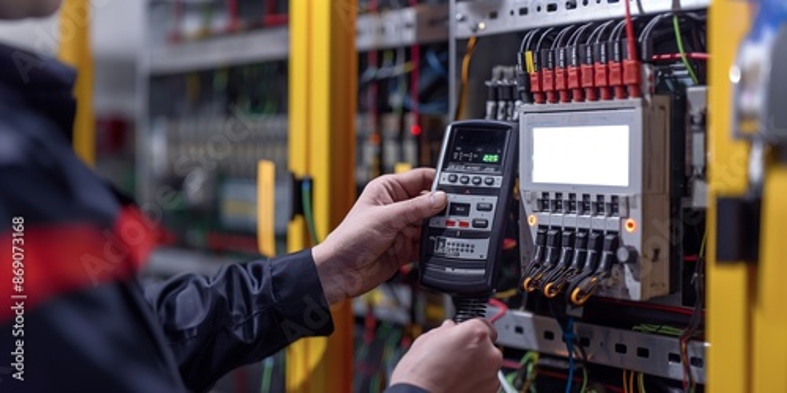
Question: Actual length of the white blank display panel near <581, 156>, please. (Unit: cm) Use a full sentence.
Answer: The actual length of the white blank display panel near <581, 156> is close to 9.6 cm.

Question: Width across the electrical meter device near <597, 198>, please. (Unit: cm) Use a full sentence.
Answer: The width of the electrical meter device near <597, 198> is 14.6 cm.

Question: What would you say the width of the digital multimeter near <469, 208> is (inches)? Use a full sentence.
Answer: To grasp the digital multimeter near <469, 208>, the gripper must open about 3.2 in.

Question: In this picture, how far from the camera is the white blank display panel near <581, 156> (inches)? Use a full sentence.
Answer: From where the picture was taken, the white blank display panel near <581, 156> is about 49.8 in away.

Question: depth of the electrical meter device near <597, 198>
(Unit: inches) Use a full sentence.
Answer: The range from the camera to the electrical meter device near <597, 198> is 49.4 in.

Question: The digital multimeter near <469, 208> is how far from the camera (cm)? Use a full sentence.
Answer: The depth of the digital multimeter near <469, 208> is 129.5 cm.

